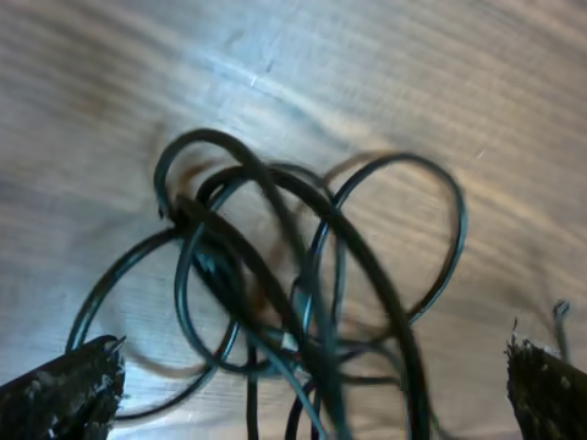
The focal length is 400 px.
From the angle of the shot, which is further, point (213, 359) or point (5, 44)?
point (213, 359)

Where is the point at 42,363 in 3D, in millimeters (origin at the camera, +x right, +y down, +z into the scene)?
(-105, 61, 174)

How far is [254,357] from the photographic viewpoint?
0.679ft

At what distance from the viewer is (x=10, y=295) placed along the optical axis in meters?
0.16

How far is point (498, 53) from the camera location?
206 mm

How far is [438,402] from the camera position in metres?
0.26

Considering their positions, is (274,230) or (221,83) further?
(274,230)

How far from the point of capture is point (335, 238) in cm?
20.3

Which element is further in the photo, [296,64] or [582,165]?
[582,165]

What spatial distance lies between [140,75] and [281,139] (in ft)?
0.20

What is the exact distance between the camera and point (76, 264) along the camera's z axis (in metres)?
0.17

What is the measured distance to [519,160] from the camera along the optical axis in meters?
0.23

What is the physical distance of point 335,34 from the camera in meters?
0.18

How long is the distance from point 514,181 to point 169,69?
202 mm

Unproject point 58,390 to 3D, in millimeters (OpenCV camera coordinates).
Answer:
(-43, 31, 75)

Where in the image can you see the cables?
(296, 311)

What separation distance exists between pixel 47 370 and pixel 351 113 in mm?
156

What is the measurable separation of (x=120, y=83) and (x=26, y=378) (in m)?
0.12
